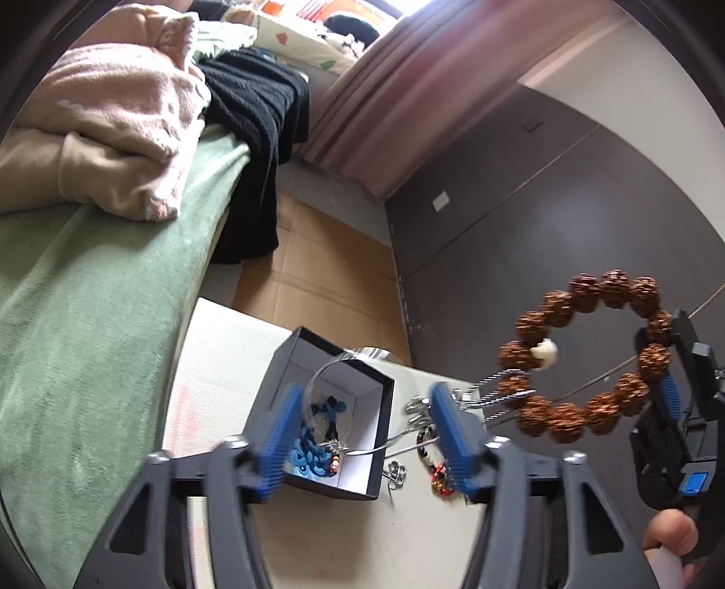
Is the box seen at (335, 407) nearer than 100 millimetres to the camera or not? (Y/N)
N

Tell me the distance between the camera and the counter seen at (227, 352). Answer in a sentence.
Relative to the camera, the counter seen at (227, 352) sits at a depth of 224 millimetres.

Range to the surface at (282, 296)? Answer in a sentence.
The range from the camera to the surface at (282, 296) is 855 millimetres.

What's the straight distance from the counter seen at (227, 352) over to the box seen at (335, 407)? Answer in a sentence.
Measured in 3D, the distance from the counter seen at (227, 352) to the box seen at (335, 407) is 116 millimetres.

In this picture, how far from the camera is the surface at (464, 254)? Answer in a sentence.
The distance between the lens and the surface at (464, 254) is 1028 millimetres.

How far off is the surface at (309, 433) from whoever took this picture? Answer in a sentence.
In this image, the depth of the surface at (309, 433) is roughly 219 millimetres.

